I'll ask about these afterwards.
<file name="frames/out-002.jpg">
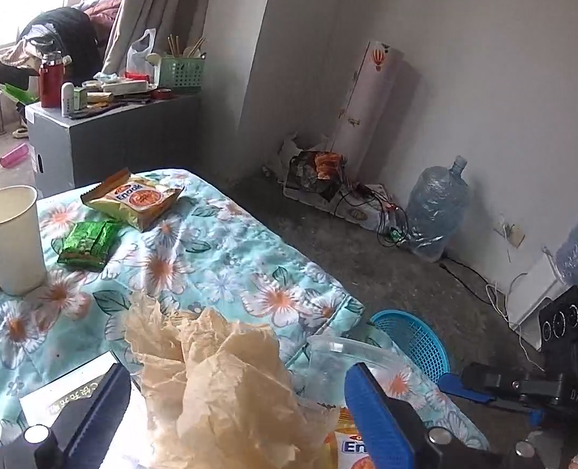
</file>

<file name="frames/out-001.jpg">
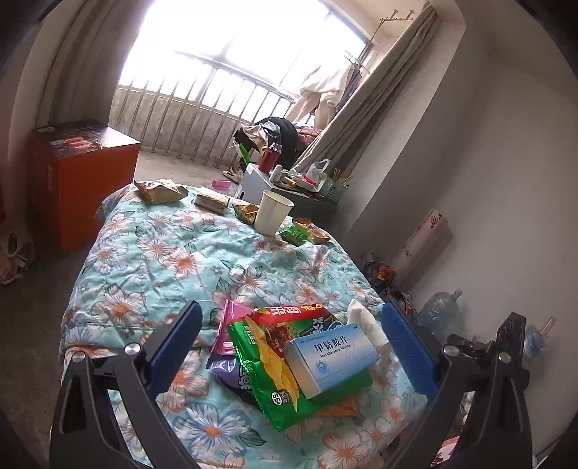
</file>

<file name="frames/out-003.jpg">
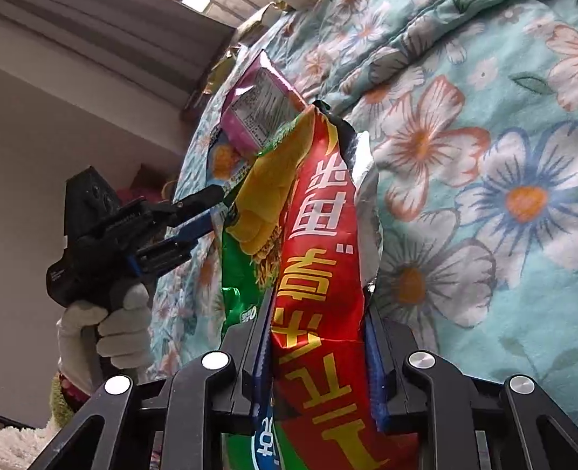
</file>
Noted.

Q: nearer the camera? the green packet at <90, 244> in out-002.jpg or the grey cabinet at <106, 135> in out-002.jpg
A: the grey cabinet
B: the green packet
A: B
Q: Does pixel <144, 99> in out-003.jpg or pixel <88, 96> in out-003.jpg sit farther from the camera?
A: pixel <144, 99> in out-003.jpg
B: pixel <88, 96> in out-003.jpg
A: A
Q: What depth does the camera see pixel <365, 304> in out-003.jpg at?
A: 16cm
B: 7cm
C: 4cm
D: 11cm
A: D
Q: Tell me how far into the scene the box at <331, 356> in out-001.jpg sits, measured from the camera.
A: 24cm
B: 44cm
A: A
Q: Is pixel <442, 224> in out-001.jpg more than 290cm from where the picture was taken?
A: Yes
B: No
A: B
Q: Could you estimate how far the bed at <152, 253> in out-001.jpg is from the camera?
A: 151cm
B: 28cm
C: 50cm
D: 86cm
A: B
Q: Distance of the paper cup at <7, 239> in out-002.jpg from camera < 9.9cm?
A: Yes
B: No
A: B
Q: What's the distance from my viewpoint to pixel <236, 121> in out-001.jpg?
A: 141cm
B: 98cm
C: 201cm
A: C
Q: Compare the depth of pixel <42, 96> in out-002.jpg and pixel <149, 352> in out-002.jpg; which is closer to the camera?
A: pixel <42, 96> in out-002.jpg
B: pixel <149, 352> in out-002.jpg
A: B
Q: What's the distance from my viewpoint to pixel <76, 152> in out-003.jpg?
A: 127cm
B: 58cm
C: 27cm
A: A
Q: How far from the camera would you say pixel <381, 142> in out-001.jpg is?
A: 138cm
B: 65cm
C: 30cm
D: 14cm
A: A
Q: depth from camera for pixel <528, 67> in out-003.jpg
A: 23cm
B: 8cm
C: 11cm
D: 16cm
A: C
